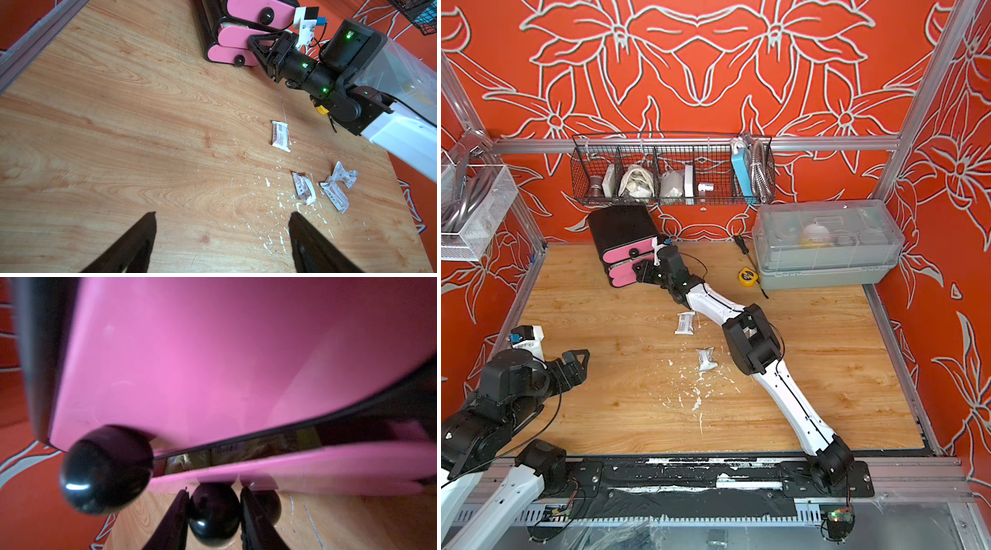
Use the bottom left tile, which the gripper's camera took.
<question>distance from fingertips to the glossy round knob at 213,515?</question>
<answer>20 mm</answer>
